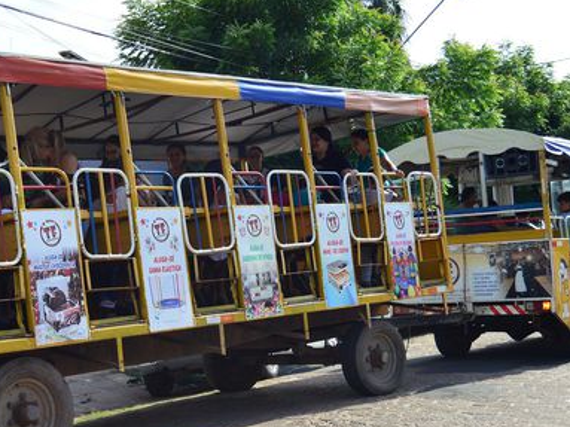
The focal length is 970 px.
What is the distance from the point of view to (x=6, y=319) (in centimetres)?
716

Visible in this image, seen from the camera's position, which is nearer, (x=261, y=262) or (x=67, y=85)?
(x=67, y=85)

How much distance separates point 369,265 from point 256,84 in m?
2.32

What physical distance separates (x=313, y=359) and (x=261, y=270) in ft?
5.18

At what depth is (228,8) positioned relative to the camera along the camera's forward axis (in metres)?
18.7

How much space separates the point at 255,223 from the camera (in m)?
8.68

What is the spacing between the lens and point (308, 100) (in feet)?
31.4

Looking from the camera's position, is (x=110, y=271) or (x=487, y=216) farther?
(x=487, y=216)

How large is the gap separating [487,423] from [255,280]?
7.37 ft

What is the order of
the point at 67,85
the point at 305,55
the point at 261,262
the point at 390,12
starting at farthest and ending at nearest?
the point at 390,12, the point at 305,55, the point at 261,262, the point at 67,85

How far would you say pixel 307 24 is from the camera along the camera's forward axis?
18065 millimetres

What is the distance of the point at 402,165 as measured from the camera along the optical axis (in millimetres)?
13187

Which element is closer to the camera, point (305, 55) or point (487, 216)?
point (487, 216)

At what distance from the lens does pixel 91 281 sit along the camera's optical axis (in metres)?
7.74

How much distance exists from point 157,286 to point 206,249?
0.93 m

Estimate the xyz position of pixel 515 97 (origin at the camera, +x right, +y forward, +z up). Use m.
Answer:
(6.22, 27.11, 3.16)

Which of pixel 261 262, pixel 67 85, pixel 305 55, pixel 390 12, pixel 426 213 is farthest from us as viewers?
pixel 390 12

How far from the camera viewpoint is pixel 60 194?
761 centimetres

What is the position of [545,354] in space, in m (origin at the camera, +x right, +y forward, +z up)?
(3.47, 13.53, -1.90)

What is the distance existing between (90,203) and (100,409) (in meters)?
4.92

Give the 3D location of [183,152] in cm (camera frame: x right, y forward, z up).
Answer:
(-102, 980, 62)

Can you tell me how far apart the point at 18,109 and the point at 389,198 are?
398cm

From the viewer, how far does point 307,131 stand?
948 cm
